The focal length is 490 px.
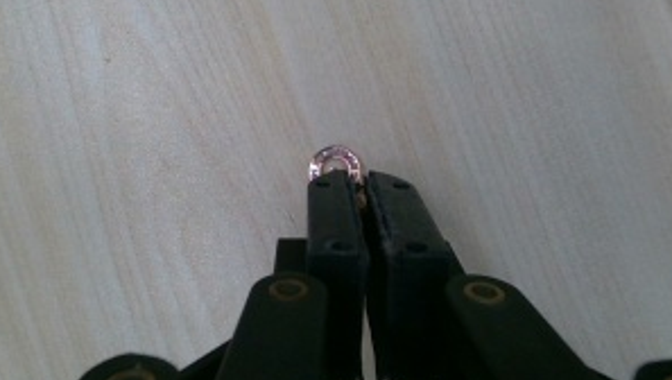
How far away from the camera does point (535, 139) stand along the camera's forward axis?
4.68 inches

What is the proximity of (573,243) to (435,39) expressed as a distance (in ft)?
0.192

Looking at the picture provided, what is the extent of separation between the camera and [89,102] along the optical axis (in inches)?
4.68

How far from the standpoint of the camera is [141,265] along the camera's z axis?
12.1 cm

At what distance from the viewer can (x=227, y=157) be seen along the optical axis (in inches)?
4.71

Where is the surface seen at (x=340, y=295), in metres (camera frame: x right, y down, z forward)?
(0.001, 0.016, 0.075)

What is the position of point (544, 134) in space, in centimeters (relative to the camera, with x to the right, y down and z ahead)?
(4.9, -1.3, 11.9)

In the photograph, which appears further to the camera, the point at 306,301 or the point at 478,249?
the point at 478,249

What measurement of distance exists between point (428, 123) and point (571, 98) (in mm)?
34

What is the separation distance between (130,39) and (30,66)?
0.088 feet

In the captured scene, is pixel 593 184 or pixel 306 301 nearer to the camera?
pixel 306 301

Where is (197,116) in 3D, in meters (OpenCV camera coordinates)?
(-0.034, -0.018, 0.119)

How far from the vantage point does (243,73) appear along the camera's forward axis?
0.118 metres

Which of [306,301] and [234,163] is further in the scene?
[234,163]

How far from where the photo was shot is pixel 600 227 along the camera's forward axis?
0.120 metres

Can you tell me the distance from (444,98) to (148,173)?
75 mm

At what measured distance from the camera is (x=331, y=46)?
0.118 m

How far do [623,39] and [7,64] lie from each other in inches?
5.91

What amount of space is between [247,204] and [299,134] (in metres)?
0.021

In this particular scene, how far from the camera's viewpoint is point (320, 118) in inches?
4.68

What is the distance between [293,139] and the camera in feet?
0.391
